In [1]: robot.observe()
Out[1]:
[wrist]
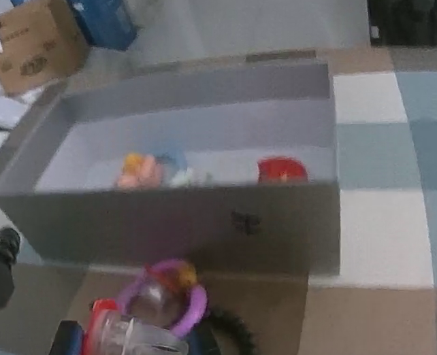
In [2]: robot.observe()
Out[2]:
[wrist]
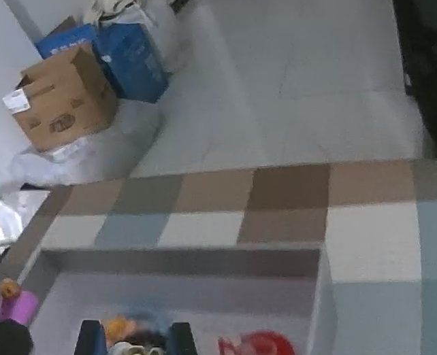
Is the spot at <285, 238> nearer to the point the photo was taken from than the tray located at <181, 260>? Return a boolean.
False
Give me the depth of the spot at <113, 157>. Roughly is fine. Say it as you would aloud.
Forty-five inches.
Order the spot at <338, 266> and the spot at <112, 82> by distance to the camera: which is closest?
The spot at <338, 266>.
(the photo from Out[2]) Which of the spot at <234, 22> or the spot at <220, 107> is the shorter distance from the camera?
The spot at <220, 107>.
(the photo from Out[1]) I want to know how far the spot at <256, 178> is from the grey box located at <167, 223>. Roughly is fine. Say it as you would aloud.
Three inches.
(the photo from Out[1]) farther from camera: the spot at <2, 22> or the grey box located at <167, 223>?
The spot at <2, 22>.
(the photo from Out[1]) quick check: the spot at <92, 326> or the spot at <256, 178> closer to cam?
The spot at <92, 326>.
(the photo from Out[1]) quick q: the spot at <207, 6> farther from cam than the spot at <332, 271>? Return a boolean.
True
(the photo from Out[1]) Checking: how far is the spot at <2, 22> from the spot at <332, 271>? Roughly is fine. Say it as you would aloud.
Fifty inches.
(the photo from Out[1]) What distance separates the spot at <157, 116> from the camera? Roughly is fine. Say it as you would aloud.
Eleven inches.
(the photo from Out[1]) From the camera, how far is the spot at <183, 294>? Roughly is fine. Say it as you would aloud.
Eight inches.
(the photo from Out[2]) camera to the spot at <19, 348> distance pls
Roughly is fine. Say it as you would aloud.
Five inches.
